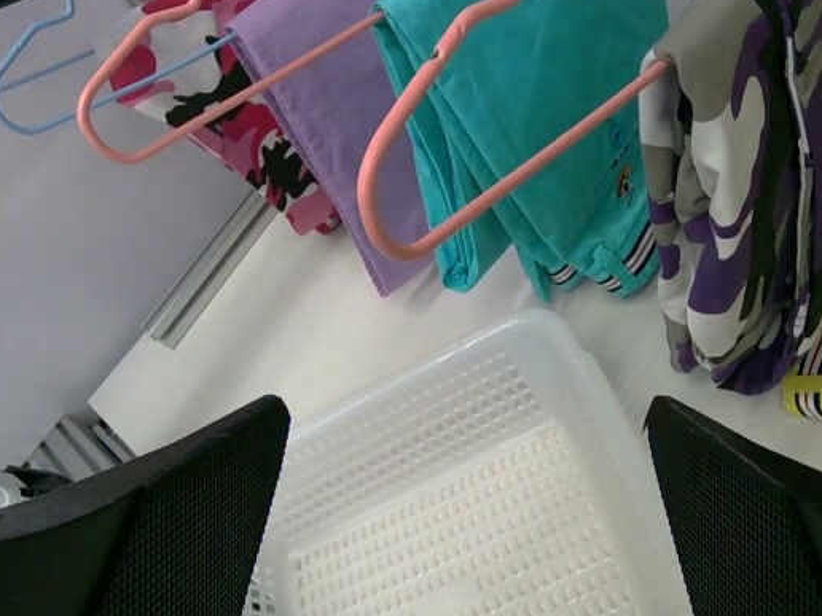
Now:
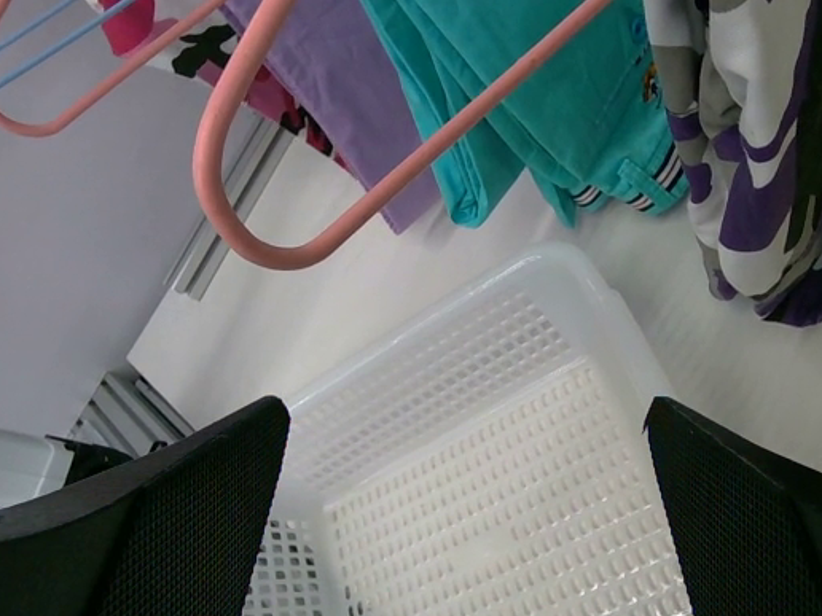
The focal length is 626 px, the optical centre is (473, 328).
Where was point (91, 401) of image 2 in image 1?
[43, 443]
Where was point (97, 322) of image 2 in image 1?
[64, 362]
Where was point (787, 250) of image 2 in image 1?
[742, 319]
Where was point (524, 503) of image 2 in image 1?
[491, 555]
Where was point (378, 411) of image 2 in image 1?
[355, 458]
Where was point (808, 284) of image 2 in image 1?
[755, 359]
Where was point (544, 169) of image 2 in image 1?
[528, 246]
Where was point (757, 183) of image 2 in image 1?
[722, 256]
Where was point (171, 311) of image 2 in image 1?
[144, 355]
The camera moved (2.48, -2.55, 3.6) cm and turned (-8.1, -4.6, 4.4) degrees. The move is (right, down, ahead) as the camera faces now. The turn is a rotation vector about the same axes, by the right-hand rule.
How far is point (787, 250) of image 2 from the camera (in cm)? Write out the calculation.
Same point in image 1: (742, 319)
Lens distortion: small
With the camera's turn undone = (742, 319) rotated by (8.1, 4.6, -4.4) degrees = (803, 204)
Shift in y = 204 - 250 = -46 px
Pixels from centre = 204 - 328 = -124 px
Depth = (focal length * move down - pixels from centre * move ahead) / shift = (626 * (-2.55) - (-124) * 3.6) / (-46) = (-1596.3 - (-446.4)) / (-46) = -1149.9 / (-46) = 25.0 cm
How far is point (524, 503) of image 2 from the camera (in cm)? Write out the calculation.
Same point in image 1: (491, 555)
Lens distortion: small
With the camera's turn undone = (491, 555) rotated by (8.1, 4.6, -4.4) degrees = (553, 456)
Shift in y = 456 - 503 = -47 px
Pixels from centre = 456 - 328 = 128 px
Depth = (focal length * move down - pixels from centre * move ahead) / shift = (626 * (-2.55) - 128 * 3.6) / (-47) = (-1596.3 - 460.8) / (-47) = -2057.1 / (-47) = 43.8 cm
